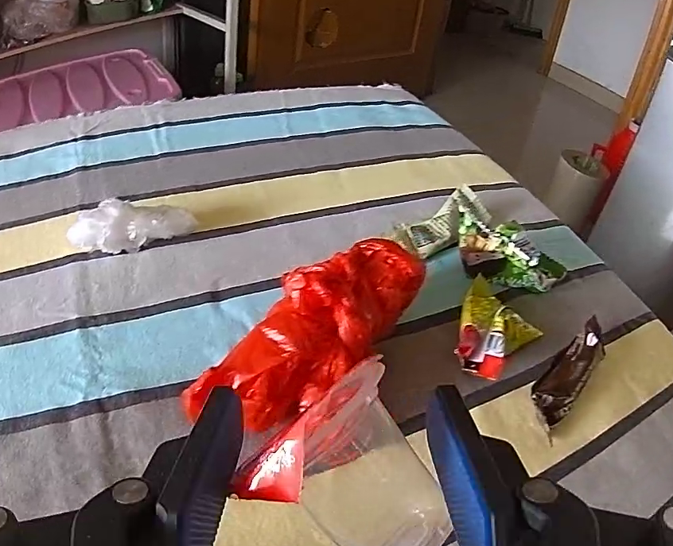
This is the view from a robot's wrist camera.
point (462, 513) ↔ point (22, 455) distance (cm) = 18.4
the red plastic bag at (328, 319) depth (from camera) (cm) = 19.7
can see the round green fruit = No.
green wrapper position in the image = (511, 255)
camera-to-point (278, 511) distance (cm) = 17.3
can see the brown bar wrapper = Yes.
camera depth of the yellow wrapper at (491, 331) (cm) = 23.0
